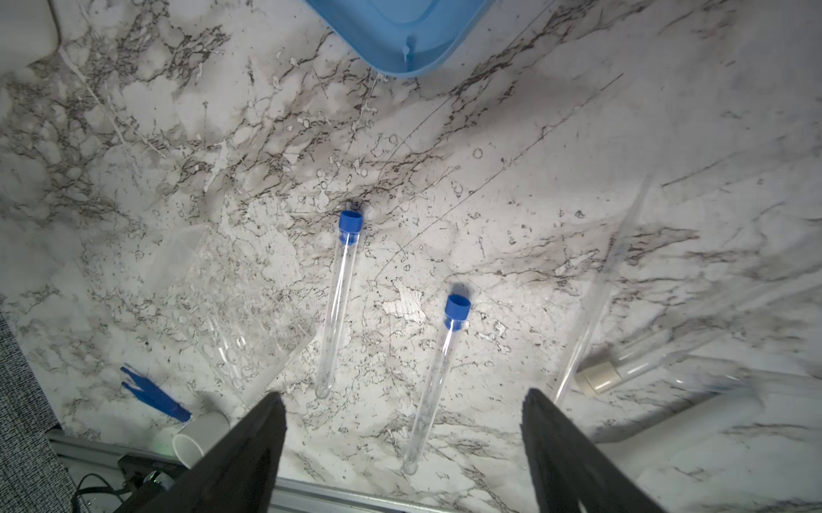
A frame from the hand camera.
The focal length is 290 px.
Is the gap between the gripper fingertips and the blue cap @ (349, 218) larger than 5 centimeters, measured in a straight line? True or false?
true
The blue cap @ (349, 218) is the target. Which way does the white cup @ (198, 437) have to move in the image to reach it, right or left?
right
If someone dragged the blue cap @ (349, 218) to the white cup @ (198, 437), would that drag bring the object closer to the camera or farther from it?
farther
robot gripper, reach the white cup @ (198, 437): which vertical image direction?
down
